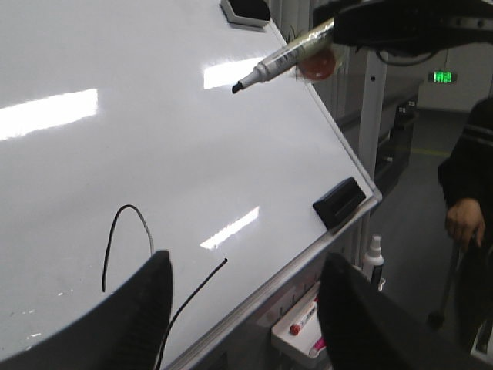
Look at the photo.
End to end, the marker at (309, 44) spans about 8 cm.
